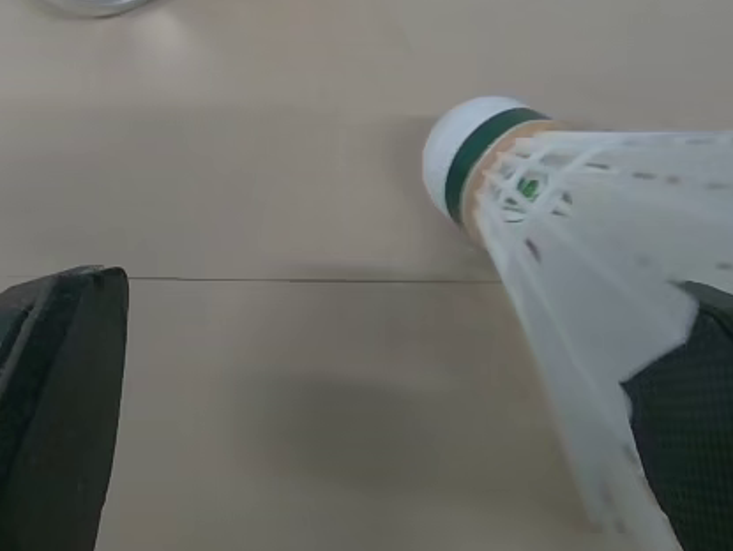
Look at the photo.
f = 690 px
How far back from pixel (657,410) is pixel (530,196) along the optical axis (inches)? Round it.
1 inch

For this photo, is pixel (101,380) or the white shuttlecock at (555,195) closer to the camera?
Pixel (101,380)

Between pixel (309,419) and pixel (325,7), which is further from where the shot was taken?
Pixel (325,7)

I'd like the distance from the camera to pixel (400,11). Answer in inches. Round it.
7 inches

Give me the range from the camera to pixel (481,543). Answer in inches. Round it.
4 inches

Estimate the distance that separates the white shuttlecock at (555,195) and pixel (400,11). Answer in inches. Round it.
4 inches

